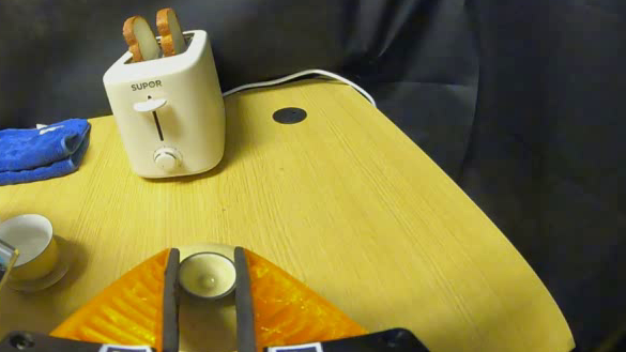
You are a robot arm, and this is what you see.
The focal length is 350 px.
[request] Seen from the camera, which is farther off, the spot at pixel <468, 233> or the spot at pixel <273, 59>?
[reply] The spot at pixel <273, 59>
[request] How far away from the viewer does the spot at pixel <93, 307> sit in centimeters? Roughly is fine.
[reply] Roughly 9 centimetres
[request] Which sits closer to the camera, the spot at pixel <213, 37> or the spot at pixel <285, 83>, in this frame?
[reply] The spot at pixel <213, 37>
